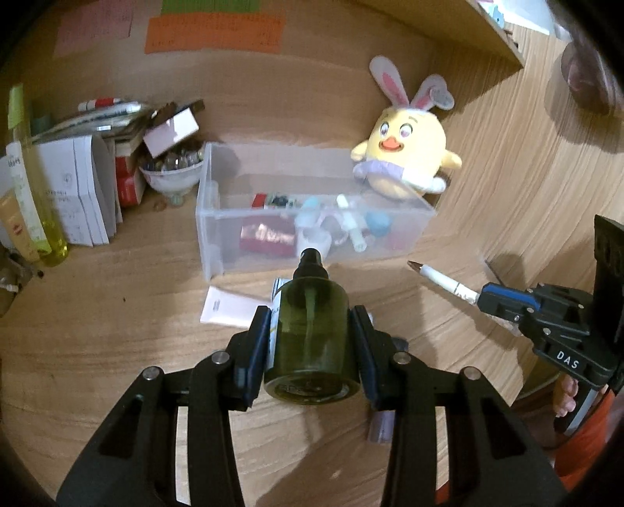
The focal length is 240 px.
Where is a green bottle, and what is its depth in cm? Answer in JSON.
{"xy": [311, 361], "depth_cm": 8.2}
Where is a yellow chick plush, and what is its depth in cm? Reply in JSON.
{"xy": [406, 143], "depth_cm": 34.0}
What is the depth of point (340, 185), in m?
0.377
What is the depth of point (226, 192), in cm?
31.9
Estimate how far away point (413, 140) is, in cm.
33.4
